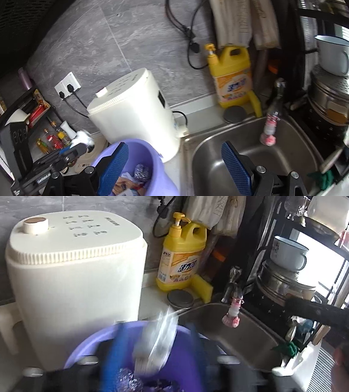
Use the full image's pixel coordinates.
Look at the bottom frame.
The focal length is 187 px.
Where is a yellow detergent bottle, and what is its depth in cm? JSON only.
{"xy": [182, 257], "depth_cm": 51.8}
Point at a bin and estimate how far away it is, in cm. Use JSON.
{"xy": [186, 367], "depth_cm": 24.1}
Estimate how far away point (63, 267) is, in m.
0.17
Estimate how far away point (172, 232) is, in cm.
48.3
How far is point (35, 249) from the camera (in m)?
0.17
